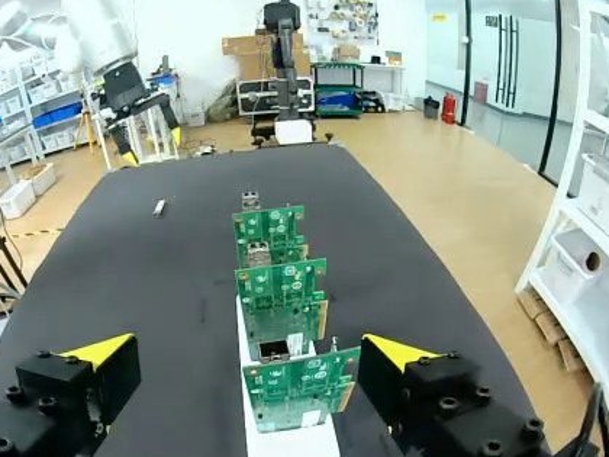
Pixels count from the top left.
Looking at this photo, would you say the surface at column 65, row 147 is nearer to the camera than the surface at column 290, row 277?
A. Yes
B. No
-> B
Distance of the surface at column 296, row 15 from the lens?
A. 451 centimetres
B. 101 centimetres
C. 214 centimetres
D. 952 centimetres
-> C
For my depth test, please say which of the surface at column 502, row 279 and the surface at column 325, row 29 is the farther object.
A. the surface at column 325, row 29
B. the surface at column 502, row 279
-> A
What's the camera's distance to the surface at column 26, row 110?
A. 653 centimetres
B. 144 centimetres
C. 306 centimetres
-> C
is the camera less than 700 centimetres away from the surface at column 445, row 151
A. No
B. Yes
-> B
Please give distance of the surface at column 26, row 110 from the surface at column 325, row 29.
A. 342 centimetres
B. 481 centimetres
-> B
Give an estimate of the distance between the surface at column 296, row 15 and the surface at column 290, row 277.
A. 129 centimetres
B. 31 centimetres
C. 63 centimetres
D. 265 centimetres
-> D
